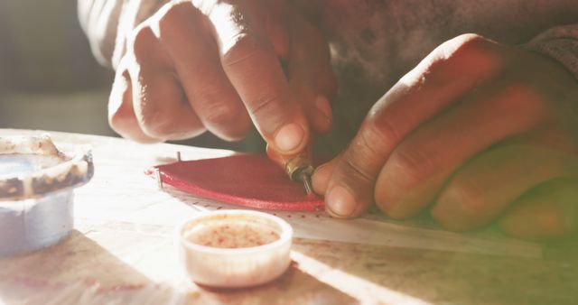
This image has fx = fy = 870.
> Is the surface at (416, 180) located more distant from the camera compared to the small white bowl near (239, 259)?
yes
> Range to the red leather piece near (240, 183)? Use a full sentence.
In this image, the depth of the red leather piece near (240, 183) is roughly 49.1 centimeters.
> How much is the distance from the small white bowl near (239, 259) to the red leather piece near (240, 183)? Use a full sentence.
The distance of the small white bowl near (239, 259) from the red leather piece near (240, 183) is about 12.6 centimeters.
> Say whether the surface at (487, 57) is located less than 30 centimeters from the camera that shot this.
no
